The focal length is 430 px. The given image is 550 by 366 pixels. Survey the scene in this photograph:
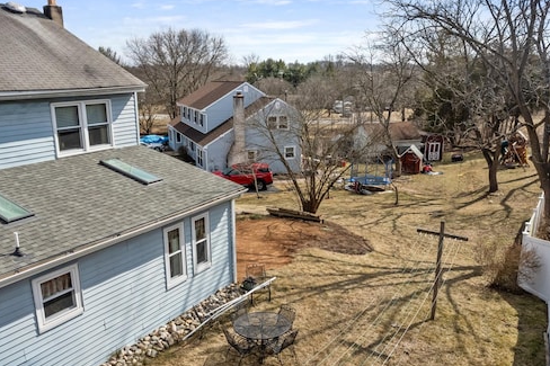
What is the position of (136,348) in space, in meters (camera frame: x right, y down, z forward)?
(-3.28, 3.93, 9.90)

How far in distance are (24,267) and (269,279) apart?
7.36 metres

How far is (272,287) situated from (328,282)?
76.1 inches

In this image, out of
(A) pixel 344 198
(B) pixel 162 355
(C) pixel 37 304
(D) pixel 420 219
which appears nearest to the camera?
(C) pixel 37 304

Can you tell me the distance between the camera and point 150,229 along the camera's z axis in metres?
9.97

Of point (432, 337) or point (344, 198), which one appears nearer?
point (432, 337)

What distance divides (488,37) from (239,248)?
13.7 m

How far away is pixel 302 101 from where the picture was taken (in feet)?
104

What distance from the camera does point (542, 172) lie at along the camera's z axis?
16.1 metres

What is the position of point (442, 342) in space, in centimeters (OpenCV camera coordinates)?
(411, 394, 1042)

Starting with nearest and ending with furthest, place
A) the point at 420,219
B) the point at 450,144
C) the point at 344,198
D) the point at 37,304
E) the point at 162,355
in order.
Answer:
the point at 37,304, the point at 162,355, the point at 420,219, the point at 344,198, the point at 450,144

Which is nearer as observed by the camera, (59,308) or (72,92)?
(59,308)

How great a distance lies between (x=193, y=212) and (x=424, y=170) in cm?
3030

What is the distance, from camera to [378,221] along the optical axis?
22217 mm

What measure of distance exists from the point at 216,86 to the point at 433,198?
2430 centimetres

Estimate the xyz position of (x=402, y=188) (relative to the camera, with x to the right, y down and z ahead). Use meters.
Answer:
(9.33, 0.44, 31.48)

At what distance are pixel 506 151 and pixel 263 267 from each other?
30.9 meters

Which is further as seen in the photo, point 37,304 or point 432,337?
point 432,337

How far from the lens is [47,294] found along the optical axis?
8.20 m

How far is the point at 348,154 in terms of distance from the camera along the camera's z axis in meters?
26.1

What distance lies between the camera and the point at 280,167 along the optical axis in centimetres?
3682

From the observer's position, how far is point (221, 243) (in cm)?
1285

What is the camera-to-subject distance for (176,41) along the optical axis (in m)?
61.5
